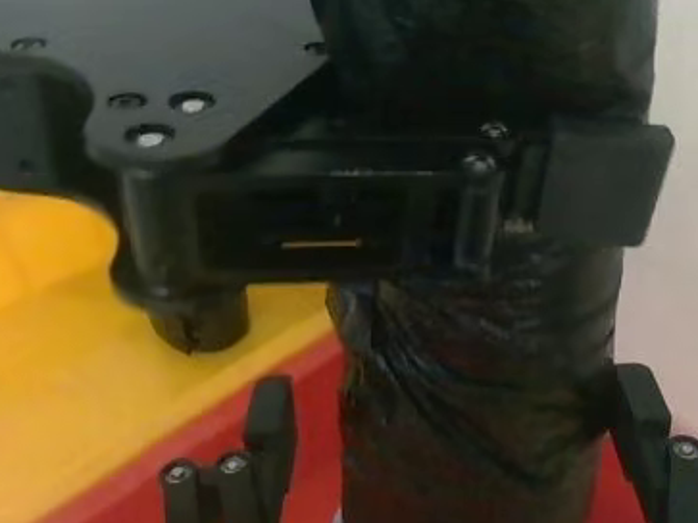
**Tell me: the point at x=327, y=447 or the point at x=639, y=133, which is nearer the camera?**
point at x=639, y=133

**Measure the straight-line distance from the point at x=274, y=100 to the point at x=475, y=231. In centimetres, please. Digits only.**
3.6

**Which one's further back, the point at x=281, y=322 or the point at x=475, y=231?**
point at x=281, y=322

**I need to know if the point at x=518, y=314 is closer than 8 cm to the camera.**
No

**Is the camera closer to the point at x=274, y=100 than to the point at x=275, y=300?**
Yes

